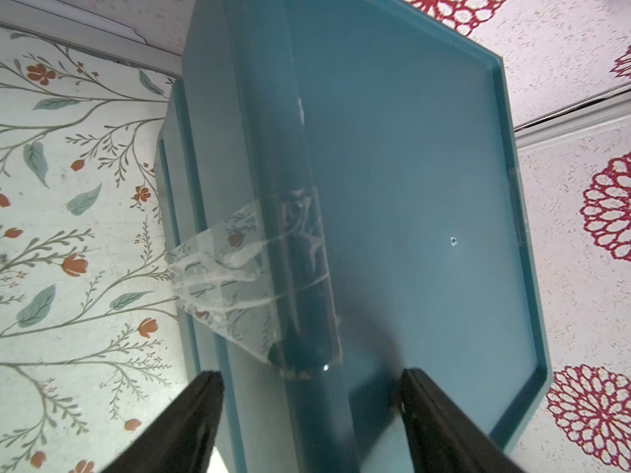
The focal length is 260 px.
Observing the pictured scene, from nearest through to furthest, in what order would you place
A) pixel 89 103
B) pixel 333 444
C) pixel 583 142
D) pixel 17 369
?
pixel 333 444
pixel 17 369
pixel 89 103
pixel 583 142

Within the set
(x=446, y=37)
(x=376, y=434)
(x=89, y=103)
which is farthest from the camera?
(x=89, y=103)

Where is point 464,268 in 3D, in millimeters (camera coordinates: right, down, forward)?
(75, 15, 133)

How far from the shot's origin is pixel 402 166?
0.112 meters

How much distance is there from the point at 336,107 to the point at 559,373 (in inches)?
29.59

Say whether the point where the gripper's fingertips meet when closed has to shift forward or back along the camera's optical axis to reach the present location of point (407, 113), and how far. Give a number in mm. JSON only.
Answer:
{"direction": "forward", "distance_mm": 21}

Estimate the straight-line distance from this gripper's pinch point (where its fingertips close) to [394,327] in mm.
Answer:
34

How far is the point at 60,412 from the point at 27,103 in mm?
224

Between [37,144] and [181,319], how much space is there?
0.169 meters

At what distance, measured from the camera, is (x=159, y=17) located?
9.81 inches

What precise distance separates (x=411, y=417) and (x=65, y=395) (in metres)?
0.255

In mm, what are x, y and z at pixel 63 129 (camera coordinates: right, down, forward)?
(-205, -81, 215)

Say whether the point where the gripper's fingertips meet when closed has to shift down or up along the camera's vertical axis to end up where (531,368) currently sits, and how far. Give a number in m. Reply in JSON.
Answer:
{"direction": "down", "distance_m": 0.029}

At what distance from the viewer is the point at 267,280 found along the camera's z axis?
0.071m

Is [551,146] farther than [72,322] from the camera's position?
Yes

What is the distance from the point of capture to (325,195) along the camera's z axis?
0.086m

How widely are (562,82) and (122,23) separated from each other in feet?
1.954

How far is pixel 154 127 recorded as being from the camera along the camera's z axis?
9.86 inches

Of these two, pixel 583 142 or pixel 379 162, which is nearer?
pixel 379 162

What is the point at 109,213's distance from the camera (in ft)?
0.745

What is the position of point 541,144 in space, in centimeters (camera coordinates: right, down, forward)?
(47.4, -18.1, 55.1)

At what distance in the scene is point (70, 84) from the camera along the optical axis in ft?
0.721

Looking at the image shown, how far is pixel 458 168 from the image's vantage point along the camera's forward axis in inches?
5.49

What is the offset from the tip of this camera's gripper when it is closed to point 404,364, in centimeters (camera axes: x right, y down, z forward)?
(3.3, -0.4, 0.6)

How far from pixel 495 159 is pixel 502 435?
0.144 metres

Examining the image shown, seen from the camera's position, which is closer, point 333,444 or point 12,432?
point 333,444

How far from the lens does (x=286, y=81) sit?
2.92 inches
